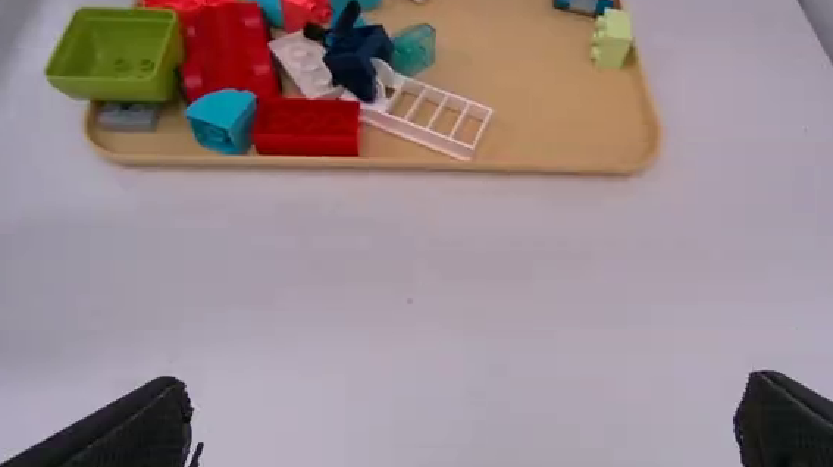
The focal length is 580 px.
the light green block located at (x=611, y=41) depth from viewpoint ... 42.1 cm.
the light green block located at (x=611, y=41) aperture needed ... 3.0 cm.
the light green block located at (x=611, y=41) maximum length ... 4.2 cm.
